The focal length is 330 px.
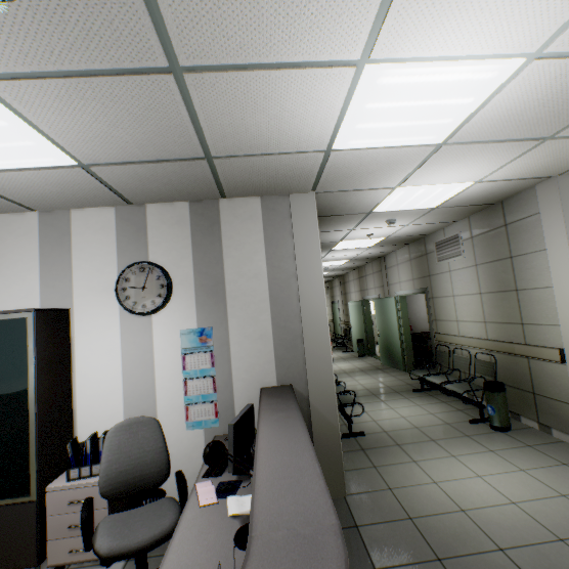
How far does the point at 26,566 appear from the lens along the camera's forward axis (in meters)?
2.78

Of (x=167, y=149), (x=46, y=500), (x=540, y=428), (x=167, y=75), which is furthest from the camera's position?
(x=540, y=428)

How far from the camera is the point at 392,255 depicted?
29.9 feet

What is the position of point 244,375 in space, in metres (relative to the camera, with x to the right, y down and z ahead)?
(-0.43, 0.97, 3.54)

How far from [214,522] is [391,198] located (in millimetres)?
3797

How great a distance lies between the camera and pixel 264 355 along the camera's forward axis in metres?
3.57

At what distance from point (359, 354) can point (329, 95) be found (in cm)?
1108

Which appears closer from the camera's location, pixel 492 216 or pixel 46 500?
pixel 46 500

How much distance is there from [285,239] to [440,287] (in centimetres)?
452

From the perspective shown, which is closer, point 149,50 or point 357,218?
point 149,50

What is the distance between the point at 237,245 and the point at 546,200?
388 cm

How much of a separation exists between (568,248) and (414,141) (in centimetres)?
265

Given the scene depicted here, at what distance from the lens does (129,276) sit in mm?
3501

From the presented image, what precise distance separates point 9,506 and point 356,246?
22.1 ft

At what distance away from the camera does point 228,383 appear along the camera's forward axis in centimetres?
353

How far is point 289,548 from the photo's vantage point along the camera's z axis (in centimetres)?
112

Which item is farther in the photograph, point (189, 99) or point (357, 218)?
point (357, 218)

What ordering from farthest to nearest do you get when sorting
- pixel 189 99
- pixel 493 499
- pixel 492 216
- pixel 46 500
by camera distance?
pixel 492 216 > pixel 493 499 > pixel 46 500 > pixel 189 99

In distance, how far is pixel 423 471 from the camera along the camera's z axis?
3.81 metres

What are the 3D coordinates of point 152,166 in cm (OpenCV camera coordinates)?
(-110, -99, 274)

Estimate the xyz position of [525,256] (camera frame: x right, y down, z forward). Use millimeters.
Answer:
(3354, -396, 4503)

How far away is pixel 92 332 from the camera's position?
3494 millimetres

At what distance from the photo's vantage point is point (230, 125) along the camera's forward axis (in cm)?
224
